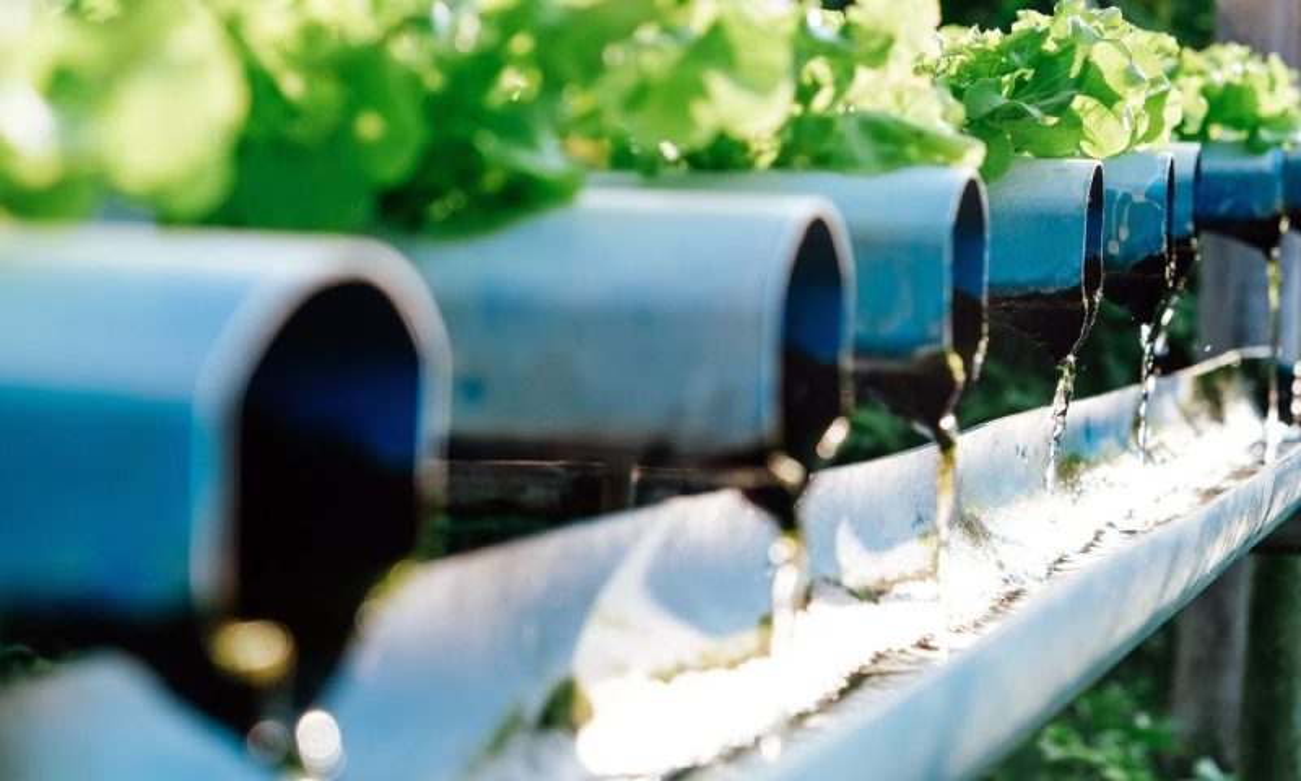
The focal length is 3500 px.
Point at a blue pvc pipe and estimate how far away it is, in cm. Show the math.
Position in the image: (649, 329)
Edge pixels: (451, 339), (848, 316)
Size in pixels = sqrt((848 - 451)^2 + (339 - 316)^2) = 398 px
Real size: about 9.0 cm
Depth = focal length * real size / size in pixels = 3500 * 9.0 / 398 = 79.1 cm
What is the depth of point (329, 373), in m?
0.72
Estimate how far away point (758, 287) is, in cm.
78.3
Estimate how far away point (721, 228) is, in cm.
79.5
